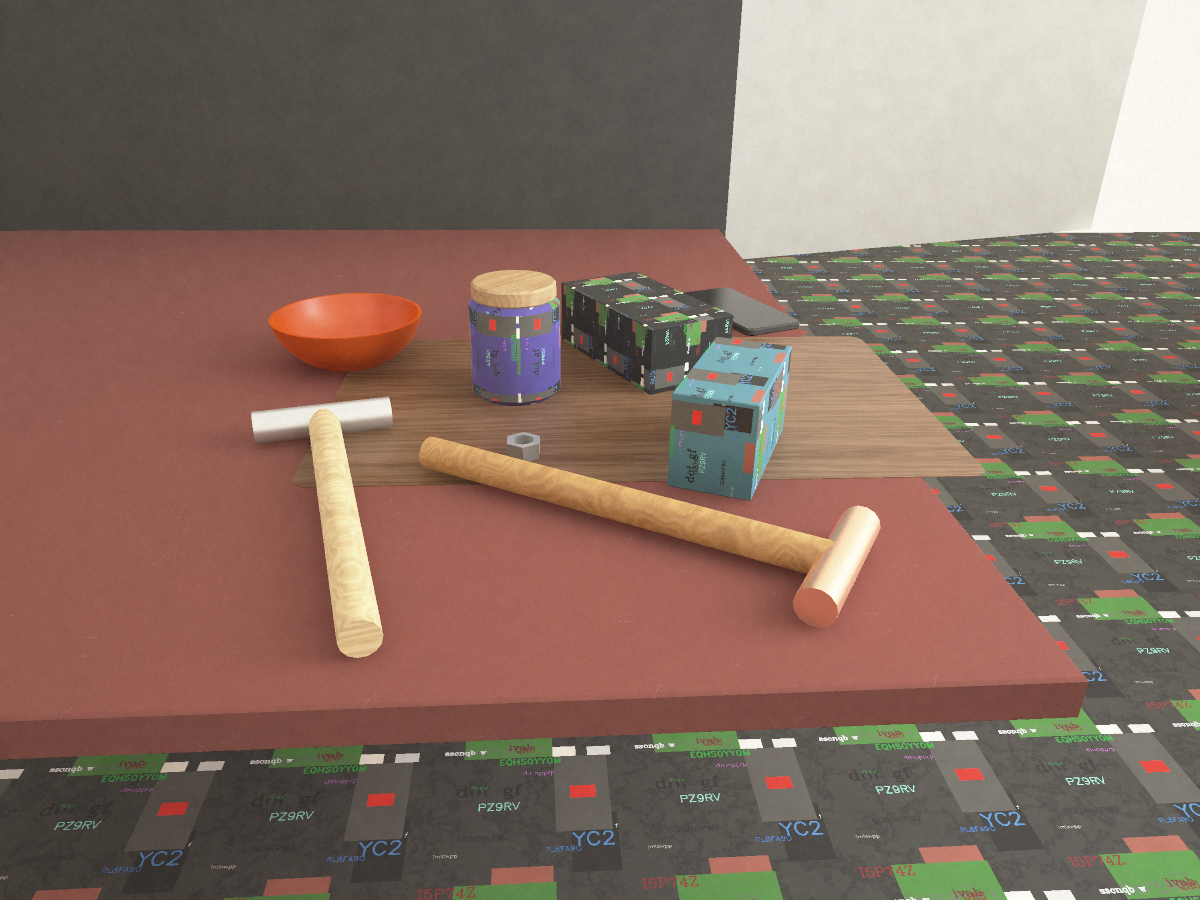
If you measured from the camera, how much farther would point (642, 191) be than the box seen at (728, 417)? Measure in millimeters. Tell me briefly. by 798 millimeters
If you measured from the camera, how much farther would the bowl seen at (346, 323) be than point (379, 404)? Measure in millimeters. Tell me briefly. by 200 millimeters
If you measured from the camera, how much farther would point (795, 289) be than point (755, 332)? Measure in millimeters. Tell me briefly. by 3297 millimeters
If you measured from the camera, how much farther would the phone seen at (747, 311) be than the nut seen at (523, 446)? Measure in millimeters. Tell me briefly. by 343 millimeters
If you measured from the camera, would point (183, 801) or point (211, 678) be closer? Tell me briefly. Point (211, 678) is nearer.
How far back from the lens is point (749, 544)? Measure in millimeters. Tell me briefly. The depth is 592 millimeters.
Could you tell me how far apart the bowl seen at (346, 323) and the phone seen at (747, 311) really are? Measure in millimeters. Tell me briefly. I get 451 millimeters.
